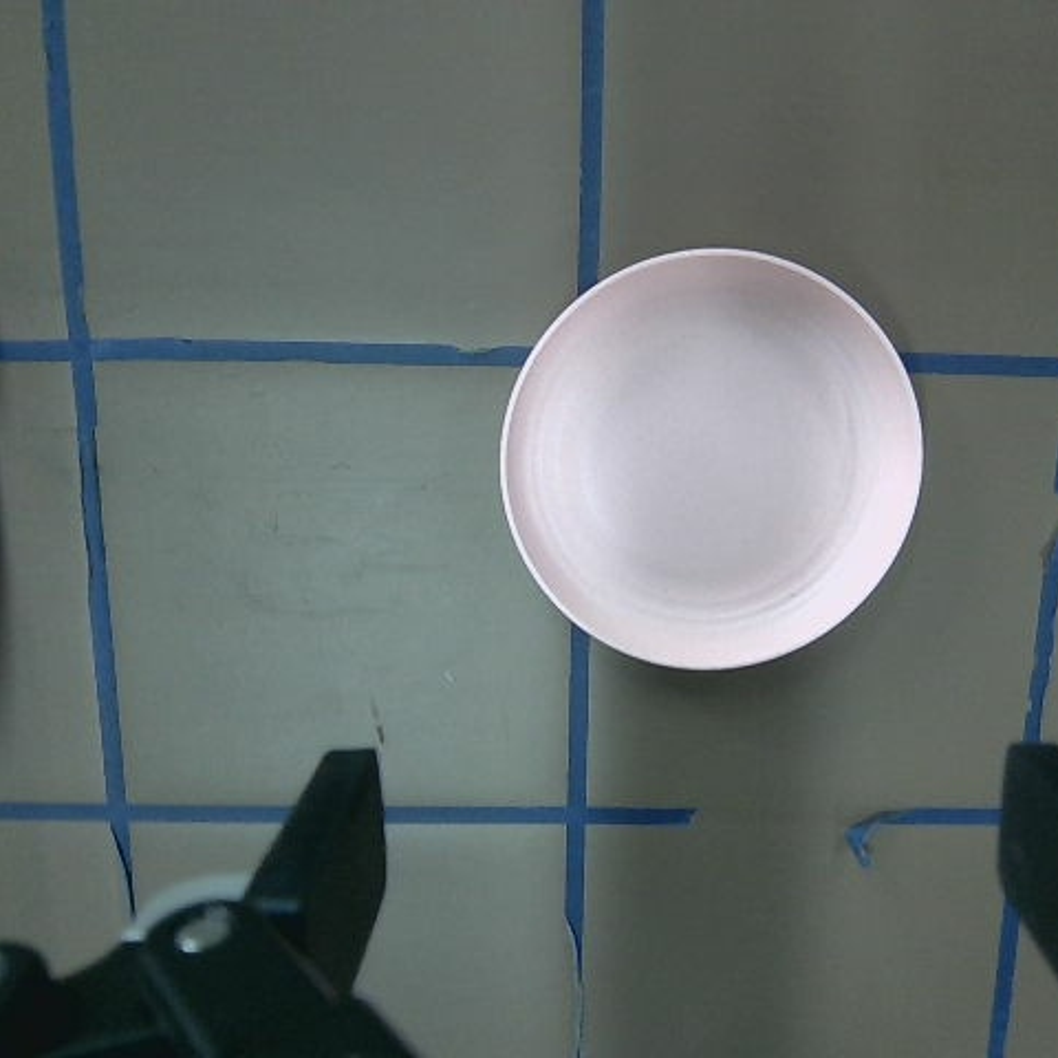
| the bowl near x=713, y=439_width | 19.8 cm |
